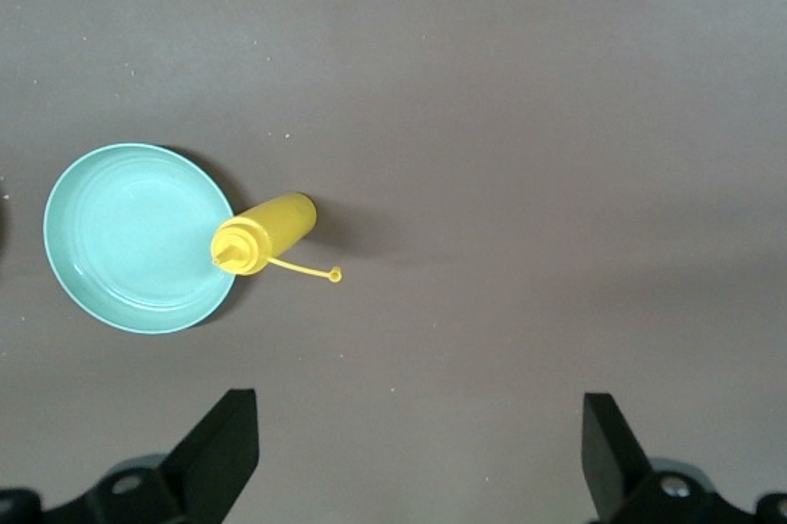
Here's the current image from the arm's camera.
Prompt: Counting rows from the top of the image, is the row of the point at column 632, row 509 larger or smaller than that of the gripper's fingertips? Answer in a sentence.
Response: The row number is larger for the point at column 632, row 509.

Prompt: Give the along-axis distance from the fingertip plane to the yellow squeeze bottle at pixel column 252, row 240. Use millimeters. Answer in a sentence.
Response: Projected onto the approach axis, the distance from the fingertips to the yellow squeeze bottle at pixel column 252, row 240 comes to 264 mm.

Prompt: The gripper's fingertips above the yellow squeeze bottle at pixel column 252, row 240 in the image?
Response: No.

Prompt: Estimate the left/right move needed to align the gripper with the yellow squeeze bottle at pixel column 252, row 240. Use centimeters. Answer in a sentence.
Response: For the fingers to line up with the yellow squeeze bottle at pixel column 252, row 240, the hand should shift 14.7 cm to the left.

